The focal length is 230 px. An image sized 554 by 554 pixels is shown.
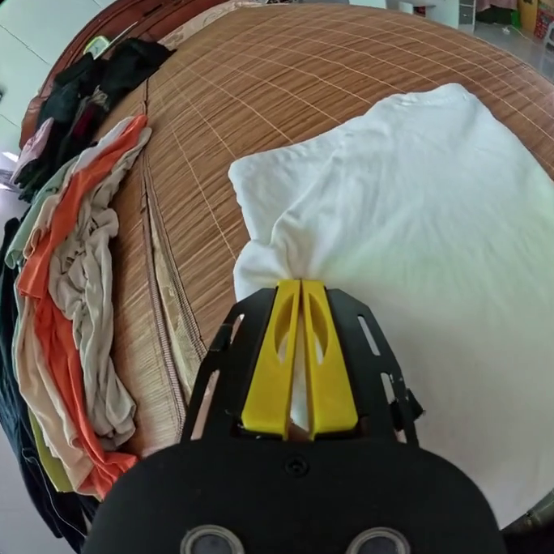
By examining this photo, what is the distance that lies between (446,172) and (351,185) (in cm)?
10.2

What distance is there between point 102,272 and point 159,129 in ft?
1.35

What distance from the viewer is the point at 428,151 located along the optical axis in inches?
7.54

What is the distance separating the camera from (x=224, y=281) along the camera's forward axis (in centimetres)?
26.9

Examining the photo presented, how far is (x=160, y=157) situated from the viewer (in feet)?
1.43

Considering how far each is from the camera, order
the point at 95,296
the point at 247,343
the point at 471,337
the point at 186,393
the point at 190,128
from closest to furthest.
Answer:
the point at 247,343
the point at 471,337
the point at 186,393
the point at 95,296
the point at 190,128

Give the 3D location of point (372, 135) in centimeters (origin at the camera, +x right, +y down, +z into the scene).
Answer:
(10.6, -16.3, 21.9)

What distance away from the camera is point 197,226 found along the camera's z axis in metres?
0.32

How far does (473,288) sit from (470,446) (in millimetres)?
124

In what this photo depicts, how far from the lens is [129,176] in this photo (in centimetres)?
47.4

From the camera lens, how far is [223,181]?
32.4 cm

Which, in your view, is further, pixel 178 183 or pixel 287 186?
pixel 178 183

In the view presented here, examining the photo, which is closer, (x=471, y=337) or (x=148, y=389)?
(x=471, y=337)

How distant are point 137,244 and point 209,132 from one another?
0.820 feet

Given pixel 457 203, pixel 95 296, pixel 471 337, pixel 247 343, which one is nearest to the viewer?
pixel 247 343

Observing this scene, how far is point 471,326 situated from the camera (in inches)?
5.11

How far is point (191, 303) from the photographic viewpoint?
280mm

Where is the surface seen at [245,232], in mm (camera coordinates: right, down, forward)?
(-40, -55, 280)

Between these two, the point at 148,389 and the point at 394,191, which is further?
the point at 148,389

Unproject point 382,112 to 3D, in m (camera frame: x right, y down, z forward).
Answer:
(0.123, -0.202, 0.218)

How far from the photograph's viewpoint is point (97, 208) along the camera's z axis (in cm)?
44.6

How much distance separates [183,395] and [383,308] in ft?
0.80

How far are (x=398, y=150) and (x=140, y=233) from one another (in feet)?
1.37
